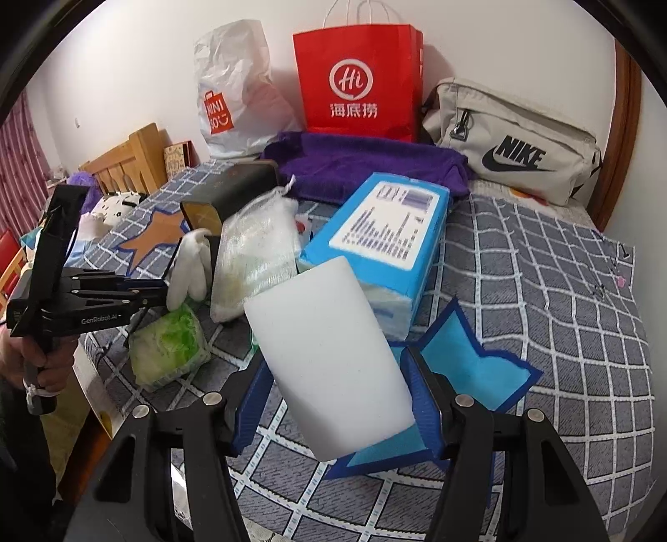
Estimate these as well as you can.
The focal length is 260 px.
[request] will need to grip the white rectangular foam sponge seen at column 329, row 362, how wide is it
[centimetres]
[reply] Approx. 4.9 centimetres.
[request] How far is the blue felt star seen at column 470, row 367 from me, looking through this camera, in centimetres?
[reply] Approx. 16.7 centimetres.
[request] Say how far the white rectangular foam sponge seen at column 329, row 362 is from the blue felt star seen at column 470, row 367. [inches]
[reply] Approx. 5.0 inches.
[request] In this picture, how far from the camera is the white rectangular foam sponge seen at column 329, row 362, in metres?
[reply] Approx. 0.097 metres.
